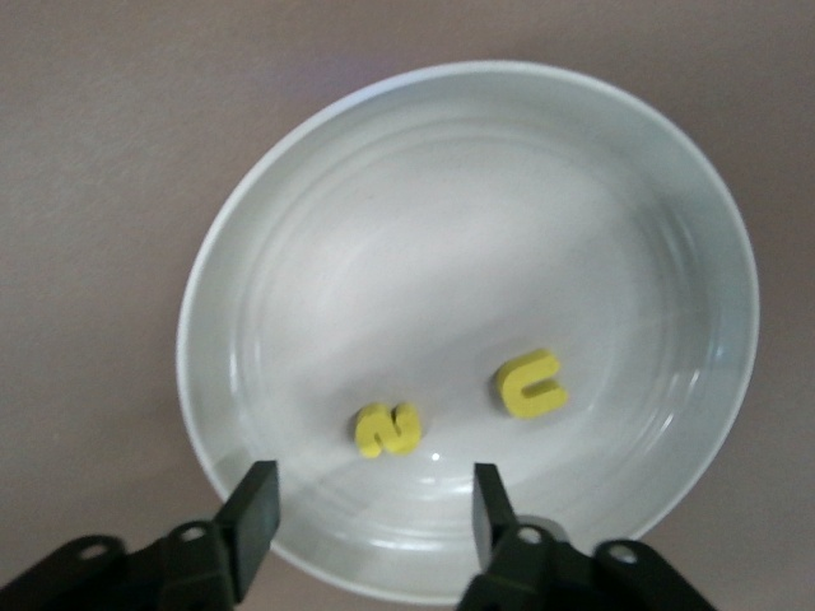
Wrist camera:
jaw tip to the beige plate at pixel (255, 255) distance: 0.087 meters
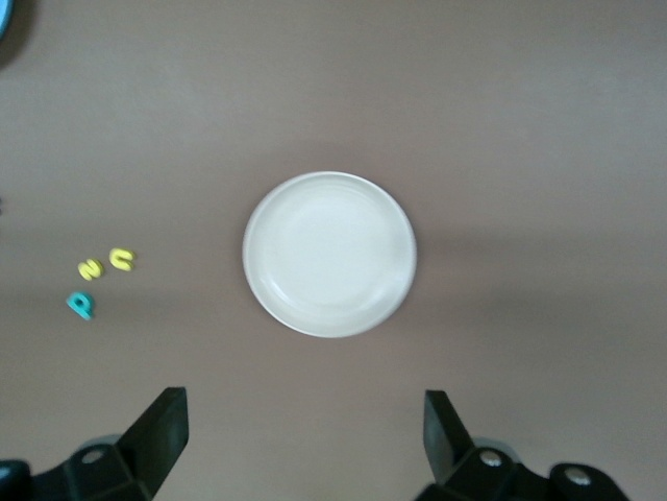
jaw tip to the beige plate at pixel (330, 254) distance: 0.331 meters
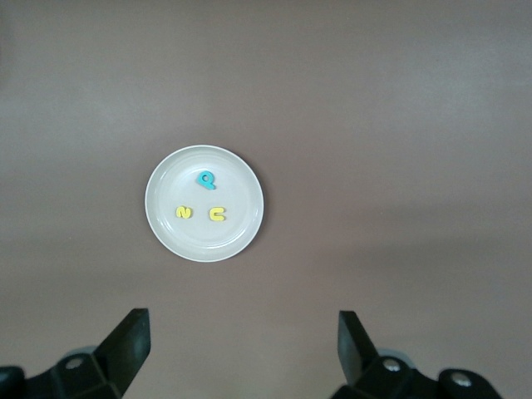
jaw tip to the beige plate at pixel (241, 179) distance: 0.394 meters
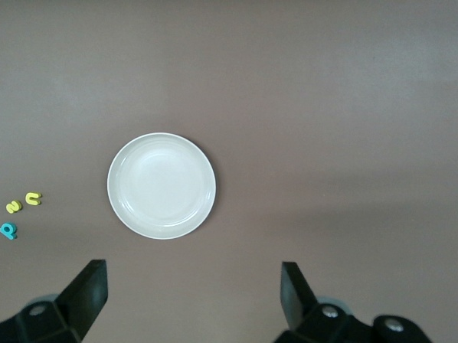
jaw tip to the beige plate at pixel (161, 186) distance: 0.406 meters
